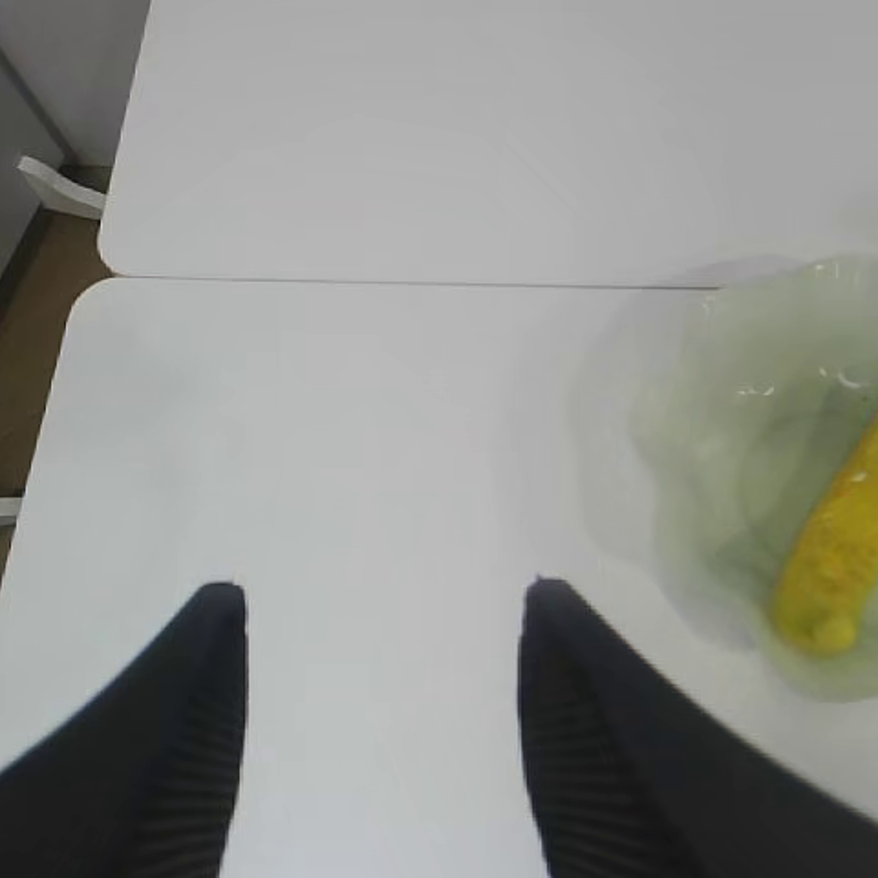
Q1. whats the distance gripper tips -> the banana
No need to be exact.
A1. about 39 cm

Q2. Is the gripper going to be short of the plate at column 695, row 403 even after moving 50 cm in the direction it points? Reply YES or NO.
A2. NO

Q3. For alignment with the plate, would you move the gripper left or right?
A3. right

